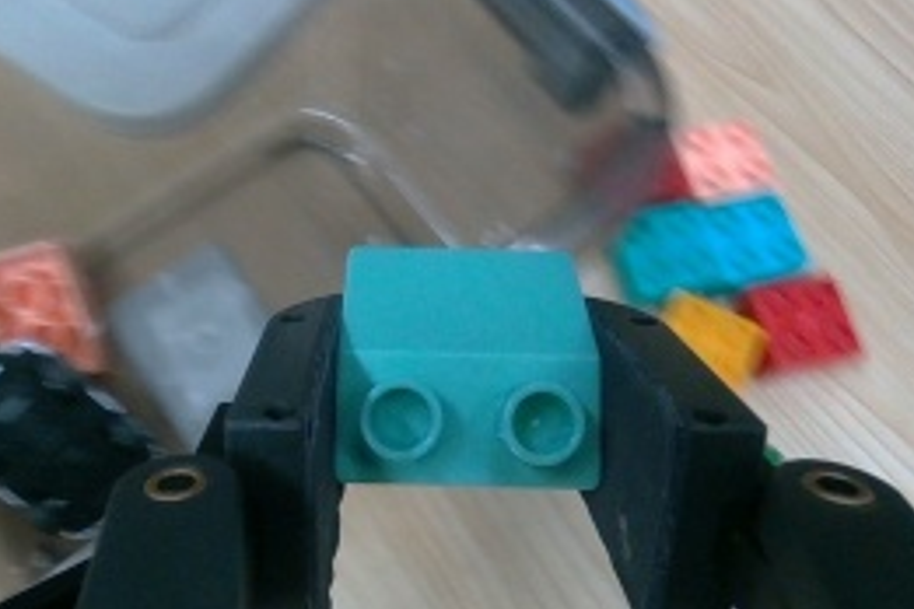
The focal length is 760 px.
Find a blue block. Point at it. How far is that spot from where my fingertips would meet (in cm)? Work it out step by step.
Where the fingertips would meet: pixel (444, 372), depth ≈ 11.2 cm
Blue block: pixel (698, 250), depth ≈ 27.4 cm
Ahead = object depth − fingertip depth = 27.4 − 11.2 = 16.2 cm
Right of the fingertips ≈ 10.5 cm
Down from the fingertips ≈ -3.4 cm
Total distance = √(ahead² + right² + down²) = √(16.2² + 10.5² + (-3.4)²) = 19.6 cm
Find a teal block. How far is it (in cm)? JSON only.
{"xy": [471, 362], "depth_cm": 9.5}
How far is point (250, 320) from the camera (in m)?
0.284
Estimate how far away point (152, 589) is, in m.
0.059
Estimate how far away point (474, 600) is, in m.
0.254
